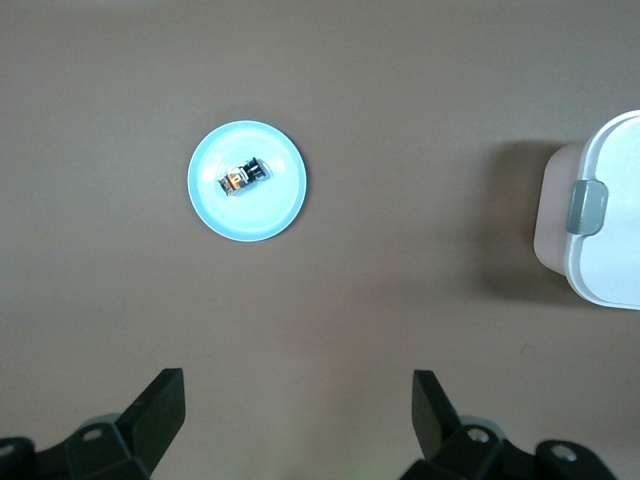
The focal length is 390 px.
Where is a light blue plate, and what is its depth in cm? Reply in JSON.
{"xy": [252, 215], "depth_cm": 61.5}
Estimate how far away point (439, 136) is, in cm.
59.9
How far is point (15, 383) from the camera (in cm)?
67.4
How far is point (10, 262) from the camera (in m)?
0.64
